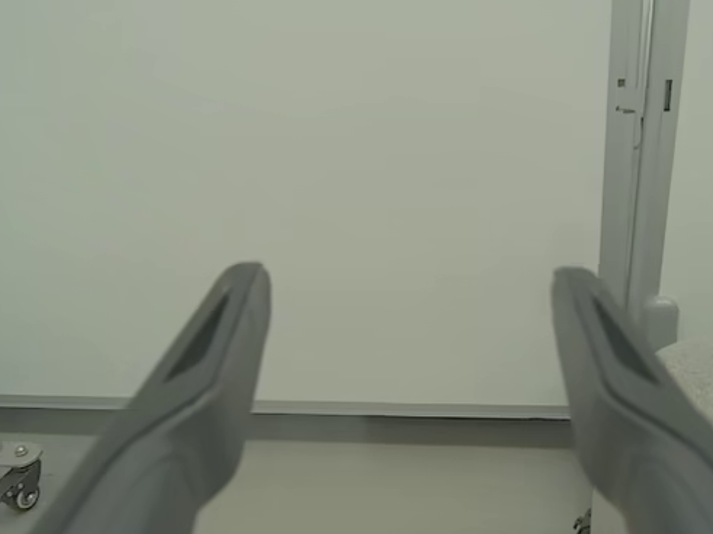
Please tell me the depth of the surface at (286, 272) as seen from the camera. Use a full sentence.
=> The distance from the camera to the surface at (286, 272) is 35.9 inches.
The surface at (662, 315) — depth? Use a full sentence.
=> The camera is separated from the surface at (662, 315) by 33.3 inches.
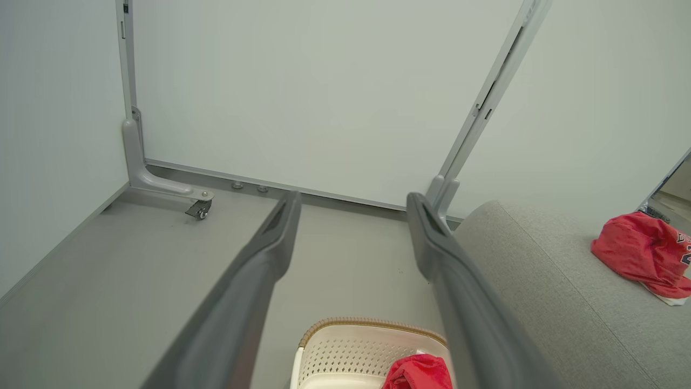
Please tell me the depth of the surface at (245, 180) as seen from the camera. Use a full sentence.
=> The distance from the camera to the surface at (245, 180) is 34.1 inches.
The surface at (394, 226) — depth? Use a full sentence.
=> The camera is separated from the surface at (394, 226) by 39.3 inches.
